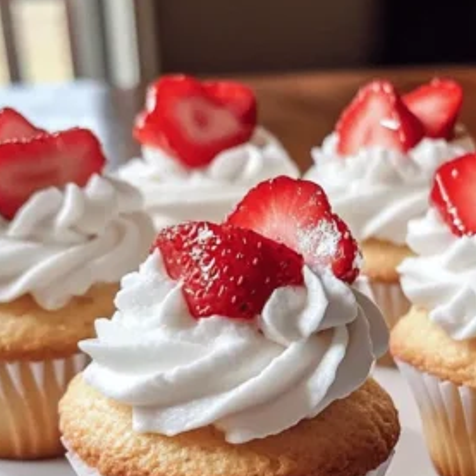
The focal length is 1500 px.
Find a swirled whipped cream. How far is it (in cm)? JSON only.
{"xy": [232, 354], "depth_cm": 29.7}
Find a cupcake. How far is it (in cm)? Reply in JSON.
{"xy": [236, 411], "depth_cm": 29.3}
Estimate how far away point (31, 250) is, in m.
0.36
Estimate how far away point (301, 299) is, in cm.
30.4
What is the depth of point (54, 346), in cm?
35.4
